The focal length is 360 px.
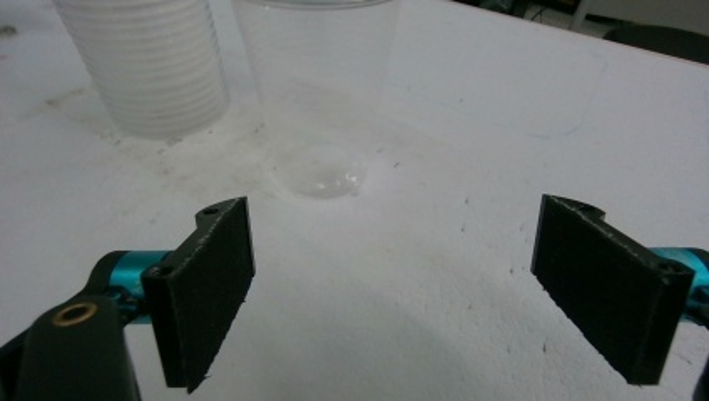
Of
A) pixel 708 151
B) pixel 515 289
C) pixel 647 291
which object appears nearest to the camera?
pixel 647 291

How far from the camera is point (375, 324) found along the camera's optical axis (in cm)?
13.7

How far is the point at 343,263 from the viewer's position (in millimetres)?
155

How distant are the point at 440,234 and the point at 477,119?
0.106 meters

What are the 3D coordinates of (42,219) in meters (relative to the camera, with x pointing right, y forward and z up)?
(-0.141, 0.163, -0.009)

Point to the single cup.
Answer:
[323, 86]

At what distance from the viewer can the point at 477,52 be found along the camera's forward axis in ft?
1.020

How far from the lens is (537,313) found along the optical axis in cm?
14.3

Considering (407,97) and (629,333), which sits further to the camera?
(407,97)

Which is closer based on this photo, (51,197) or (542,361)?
(542,361)

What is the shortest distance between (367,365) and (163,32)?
17.7cm

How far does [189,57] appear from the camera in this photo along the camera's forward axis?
7.53 inches

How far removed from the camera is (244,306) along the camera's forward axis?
13.9 centimetres

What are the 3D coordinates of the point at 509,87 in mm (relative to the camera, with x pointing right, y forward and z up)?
(116, 270, 84)

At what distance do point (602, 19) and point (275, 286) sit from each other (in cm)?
187.9

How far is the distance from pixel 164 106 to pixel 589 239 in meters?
0.202

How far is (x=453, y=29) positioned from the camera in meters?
0.345

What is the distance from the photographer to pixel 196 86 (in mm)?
201
